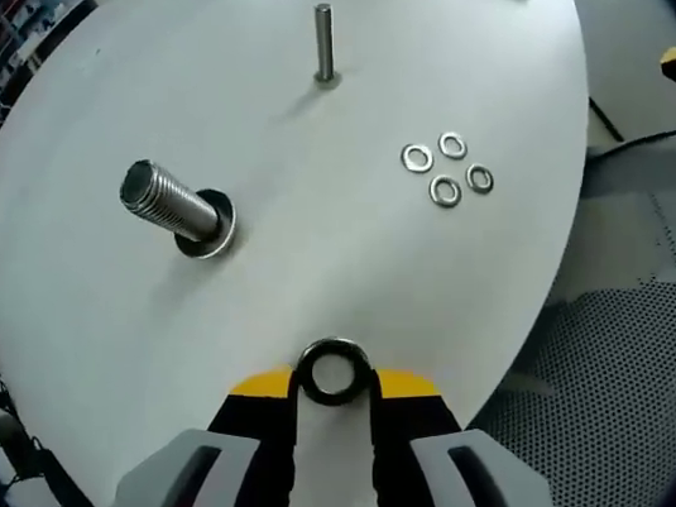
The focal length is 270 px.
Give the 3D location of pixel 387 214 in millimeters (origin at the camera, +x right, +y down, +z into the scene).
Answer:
(26, -20, 138)

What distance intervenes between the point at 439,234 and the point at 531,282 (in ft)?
0.23

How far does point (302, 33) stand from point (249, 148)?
12.3cm

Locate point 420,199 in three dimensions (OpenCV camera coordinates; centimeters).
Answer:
(4.5, -3.0, 13.9)

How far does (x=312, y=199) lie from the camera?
0.14m

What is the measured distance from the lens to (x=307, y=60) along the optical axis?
157 mm

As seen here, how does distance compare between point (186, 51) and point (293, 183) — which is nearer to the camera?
point (293, 183)

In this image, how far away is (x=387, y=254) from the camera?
0.440 feet

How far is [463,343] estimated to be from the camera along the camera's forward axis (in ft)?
0.42

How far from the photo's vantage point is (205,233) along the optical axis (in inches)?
4.47

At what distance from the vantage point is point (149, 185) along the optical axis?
69 millimetres

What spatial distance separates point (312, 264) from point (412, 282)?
51mm

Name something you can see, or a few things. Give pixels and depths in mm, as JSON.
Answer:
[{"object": "white desk", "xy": [287, 297], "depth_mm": 130}]

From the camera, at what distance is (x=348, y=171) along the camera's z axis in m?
0.14

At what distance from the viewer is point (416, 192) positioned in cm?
14.0

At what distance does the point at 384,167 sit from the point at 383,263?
5.4 centimetres

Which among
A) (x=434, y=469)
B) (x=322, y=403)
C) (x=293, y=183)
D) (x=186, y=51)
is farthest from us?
(x=186, y=51)

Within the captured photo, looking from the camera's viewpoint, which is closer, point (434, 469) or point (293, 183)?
point (434, 469)
